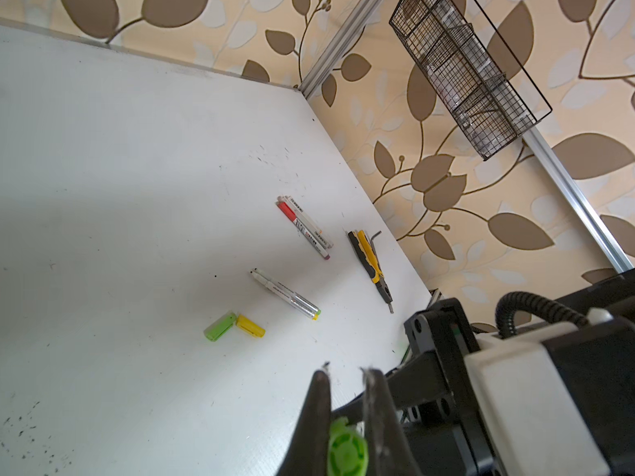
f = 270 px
**To find the loose green cap at (220, 325) in a copy of this photo flipped top-to-bottom, should you look on the right or left?
A: right B: left**
B

**If the camera pans steadily, which direction, left or right, makes the loose green cap at (220, 325) drop out of view soonest?
A: right B: left**
A

